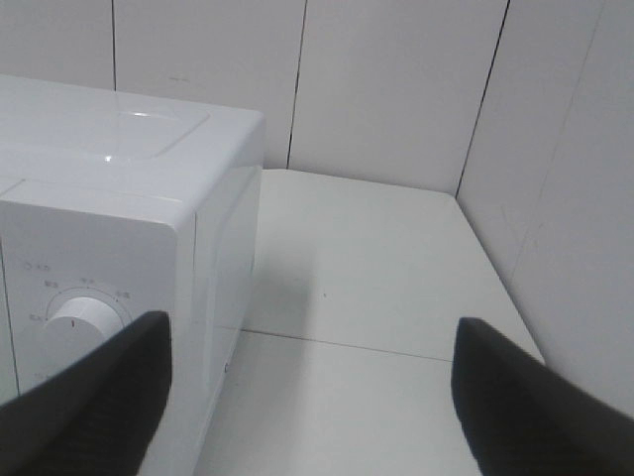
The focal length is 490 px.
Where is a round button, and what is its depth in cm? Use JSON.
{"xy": [84, 322], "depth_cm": 24.0}
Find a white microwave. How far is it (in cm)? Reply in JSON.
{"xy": [131, 190], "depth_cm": 26.1}
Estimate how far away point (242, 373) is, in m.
0.484
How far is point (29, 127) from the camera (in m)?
0.331
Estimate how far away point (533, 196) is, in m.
0.667
